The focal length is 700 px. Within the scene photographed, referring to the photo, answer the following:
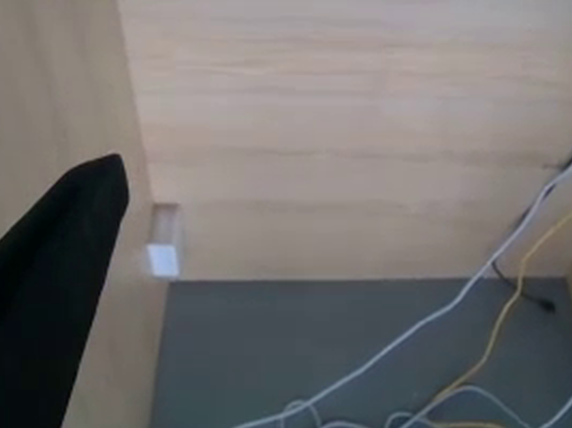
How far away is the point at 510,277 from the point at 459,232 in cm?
19.2

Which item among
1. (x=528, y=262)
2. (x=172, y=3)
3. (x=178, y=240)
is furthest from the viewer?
(x=528, y=262)

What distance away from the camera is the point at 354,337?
1.336 metres

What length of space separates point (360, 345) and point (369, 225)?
227 mm

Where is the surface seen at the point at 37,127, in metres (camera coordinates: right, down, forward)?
(-0.219, -0.077, 0.652)

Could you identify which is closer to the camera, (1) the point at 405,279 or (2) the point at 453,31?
(2) the point at 453,31

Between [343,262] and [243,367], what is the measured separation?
275 mm

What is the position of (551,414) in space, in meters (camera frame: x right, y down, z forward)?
(0.478, 0.361, 1.239)

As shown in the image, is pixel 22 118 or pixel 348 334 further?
pixel 348 334

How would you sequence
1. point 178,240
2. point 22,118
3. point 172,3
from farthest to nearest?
point 178,240, point 172,3, point 22,118

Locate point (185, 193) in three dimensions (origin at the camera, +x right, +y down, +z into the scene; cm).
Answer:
(-16.8, -3.3, 122.9)

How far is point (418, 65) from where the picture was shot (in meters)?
1.031

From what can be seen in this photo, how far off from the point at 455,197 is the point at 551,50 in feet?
1.087

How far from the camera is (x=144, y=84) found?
1.050 m

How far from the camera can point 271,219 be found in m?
1.281

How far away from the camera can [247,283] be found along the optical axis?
1.409 metres

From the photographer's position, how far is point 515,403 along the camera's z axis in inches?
49.38

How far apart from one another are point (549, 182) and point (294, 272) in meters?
0.511

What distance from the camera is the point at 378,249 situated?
1350 millimetres

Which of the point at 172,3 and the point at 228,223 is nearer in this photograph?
the point at 172,3

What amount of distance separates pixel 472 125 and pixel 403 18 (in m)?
0.236

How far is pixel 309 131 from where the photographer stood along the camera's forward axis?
1.124 metres

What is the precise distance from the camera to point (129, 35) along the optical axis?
986 mm
